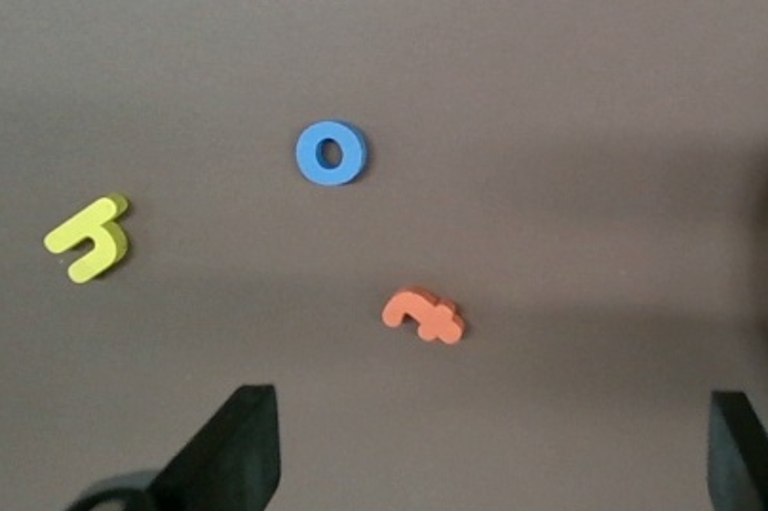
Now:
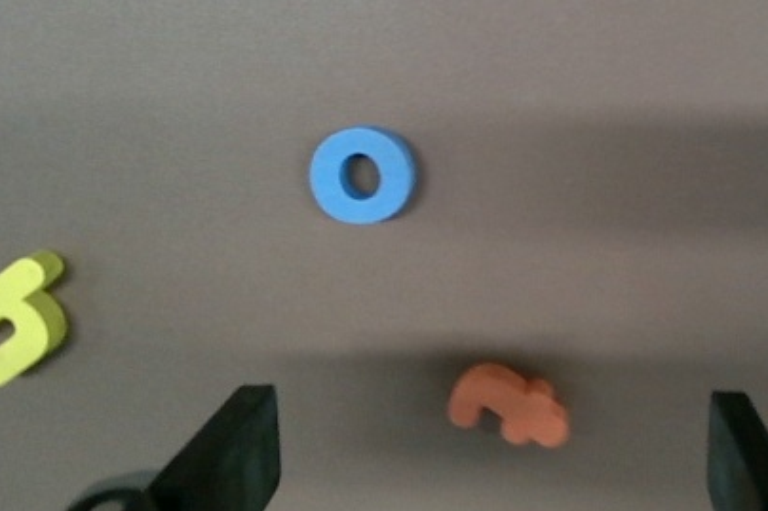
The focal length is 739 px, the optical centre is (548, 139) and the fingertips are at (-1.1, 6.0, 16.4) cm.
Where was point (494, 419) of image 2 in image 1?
[413, 322]
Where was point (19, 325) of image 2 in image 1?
[98, 243]
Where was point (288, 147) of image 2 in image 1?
[280, 130]
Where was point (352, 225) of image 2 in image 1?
[323, 186]
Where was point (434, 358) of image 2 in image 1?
[375, 278]
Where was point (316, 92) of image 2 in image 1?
[302, 95]
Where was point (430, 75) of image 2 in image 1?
[379, 87]
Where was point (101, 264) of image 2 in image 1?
[153, 205]
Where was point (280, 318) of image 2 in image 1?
[272, 247]
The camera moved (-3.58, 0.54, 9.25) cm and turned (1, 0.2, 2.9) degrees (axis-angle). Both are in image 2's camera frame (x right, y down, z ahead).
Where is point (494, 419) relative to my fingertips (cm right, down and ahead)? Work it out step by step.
Same point in image 1: (413, 322)
Lens distortion: small
With the camera's turn undone = (413, 322) rotated by (-1, -0.2, -2.9) degrees = (420, 343)
Disparity in y = 343 − 419 = -76 px
Pixels from centre = 343 − 139 = 204 px
Depth = (focal length × move down − pixels from centre × move ahead) ÷ disparity = (739 × 0.54 − 204 × 9.25) ÷ (-76) = (399.06 − 1887) ÷ (-76) = -1487.94 ÷ (-76) = 19.6 cm
Right of the camera = (x − centre x) × depth ÷ focal length = (494 − 548) × 19.6 ÷ 739 = -1.4 cm
Down from the camera = (y − centre y) × depth ÷ focal length = (419 − 139) × 19.6 ÷ 739 = 7.4 cm
Offset = (right, down, depth) − fingertips = (-1.4, 7.4, 19.6) − (-1.1, 6.0, 16.4) = (-0.3, 1.4, 3.2) cm
Would the fingertips close on that exact spot? no
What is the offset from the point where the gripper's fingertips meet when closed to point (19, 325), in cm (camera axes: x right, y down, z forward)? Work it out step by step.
Same point in image 1: (98, 243)
Lens distortion: small
With the camera's turn undone = (98, 243) rotated by (-1, -0.2, -2.9) degrees = (99, 279)
Disparity in x = 99 − 19 = 80 px
Pixels from centre = 99 − 548 = -449 px
Depth = (focal length × move right − pixels from centre × move ahead) ÷ disparity = (739 × (-3.58) − (-449) × 9.25) ÷ 80 = (-2645.62 − (-4153.25)) ÷ 80 = 1507.63 ÷ 80 = 18.8 cm
Right of the camera ≈ -13.6 cm
Down from the camera ≈ 4.8 cm
Offset = (right, down, depth) − fingertips = (-13.6, 4.8, 18.8) − (-1.1, 6.0, 16.4) = (-12.5, -1.2, 2.4) cm
Would the fingertips close on that exact spot? no
